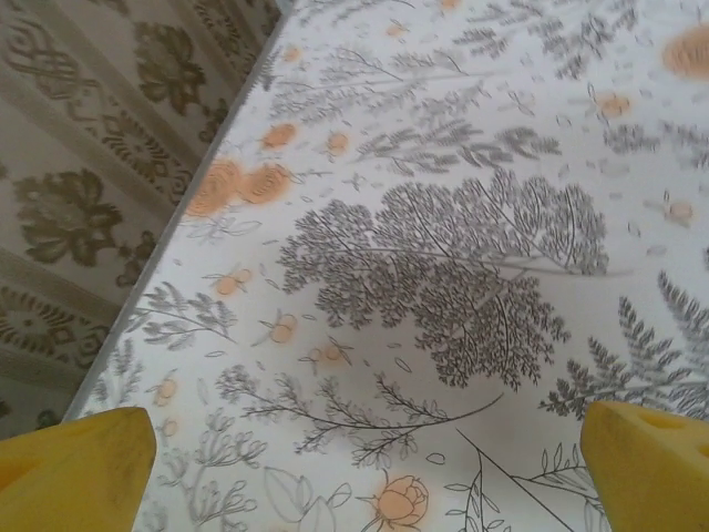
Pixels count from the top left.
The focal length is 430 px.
Prompt: Determine the distance from point (451,141) to point (114,224). Give it in inches.
Response: Somewhere around 9.6in.

Prompt: Does the camera see point (335,399) from a shorter distance than point (451,141)?
Response: Yes.

Prompt: How far is point (670,191) from where the picture was taken, in inches?
Response: Somewhere near 7.2in.

Prompt: Of point (295,227) and point (324,410), which one is farther from the camera?
Response: Point (295,227) is more distant.

Prompt: Guess how far point (114,224) is from the lens. Give it in inches.
Response: Point (114,224) sits about 12.3in away.

Prompt: what depth is point (312,379) at
Give it in inches.
Response: I'd say 7.7in.

Prompt: How far does point (670,191) sit from point (324,410), in inches?
Response: Somewhere around 6.9in.

